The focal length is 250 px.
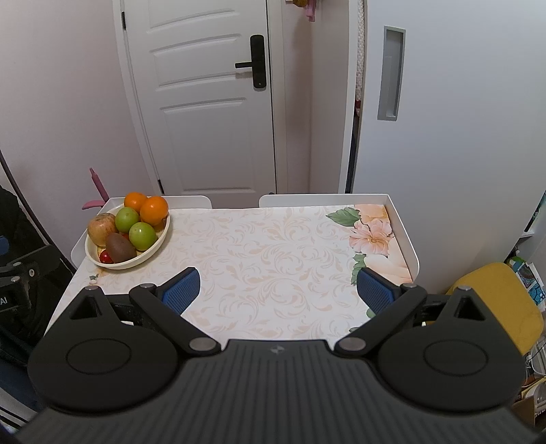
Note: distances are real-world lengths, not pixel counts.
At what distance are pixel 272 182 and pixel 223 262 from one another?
1.143 meters

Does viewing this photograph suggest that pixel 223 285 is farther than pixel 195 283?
Yes

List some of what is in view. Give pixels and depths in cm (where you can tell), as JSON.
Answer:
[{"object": "brownish apple", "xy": [101, 228], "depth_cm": 41.8}, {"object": "table", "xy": [273, 246], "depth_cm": 46.0}, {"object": "small red tomato", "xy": [105, 256], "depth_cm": 40.1}, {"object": "yellow chair", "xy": [501, 300]}, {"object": "cream bowl", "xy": [158, 244], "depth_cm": 43.2}]

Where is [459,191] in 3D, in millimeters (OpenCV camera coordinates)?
(519, -53, 583)

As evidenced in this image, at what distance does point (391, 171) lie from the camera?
55.6 cm

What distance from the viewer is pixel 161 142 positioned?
1.380 meters

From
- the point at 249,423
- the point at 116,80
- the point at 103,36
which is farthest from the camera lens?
the point at 116,80

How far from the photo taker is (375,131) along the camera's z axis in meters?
0.498

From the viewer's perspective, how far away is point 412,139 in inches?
19.75

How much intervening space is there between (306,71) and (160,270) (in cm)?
111.1

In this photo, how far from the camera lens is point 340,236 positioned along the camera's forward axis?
471mm

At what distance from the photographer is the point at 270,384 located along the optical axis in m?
0.044

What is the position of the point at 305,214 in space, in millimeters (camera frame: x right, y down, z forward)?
(63, 9, 524)

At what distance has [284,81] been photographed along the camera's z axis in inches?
45.33

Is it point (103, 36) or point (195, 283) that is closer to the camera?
point (195, 283)

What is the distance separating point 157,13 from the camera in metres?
0.904

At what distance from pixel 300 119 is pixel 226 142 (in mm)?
434

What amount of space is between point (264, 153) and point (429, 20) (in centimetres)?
115.4
